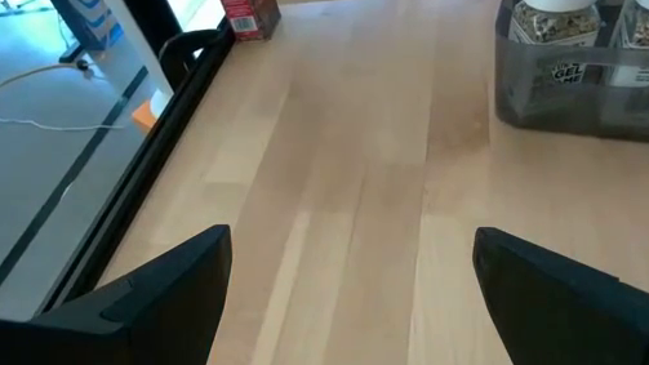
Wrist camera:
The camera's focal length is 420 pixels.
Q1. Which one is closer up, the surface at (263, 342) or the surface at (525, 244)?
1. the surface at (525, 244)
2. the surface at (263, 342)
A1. 1

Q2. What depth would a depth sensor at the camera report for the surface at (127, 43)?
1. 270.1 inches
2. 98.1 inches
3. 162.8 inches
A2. 2

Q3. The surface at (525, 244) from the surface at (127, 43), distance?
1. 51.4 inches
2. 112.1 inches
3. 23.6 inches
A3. 2

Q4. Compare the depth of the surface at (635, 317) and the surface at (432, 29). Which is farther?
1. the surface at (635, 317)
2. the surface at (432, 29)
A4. 2

